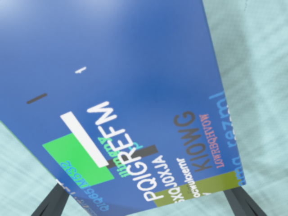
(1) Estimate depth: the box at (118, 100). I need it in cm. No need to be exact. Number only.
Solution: 5
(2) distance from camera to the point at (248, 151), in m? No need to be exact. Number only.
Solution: 0.09
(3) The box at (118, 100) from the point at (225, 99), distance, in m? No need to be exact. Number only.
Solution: 0.03
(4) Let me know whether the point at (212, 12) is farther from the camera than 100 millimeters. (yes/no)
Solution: no
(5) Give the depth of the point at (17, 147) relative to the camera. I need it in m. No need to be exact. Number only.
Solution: 0.10
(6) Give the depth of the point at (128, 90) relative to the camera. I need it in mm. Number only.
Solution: 48
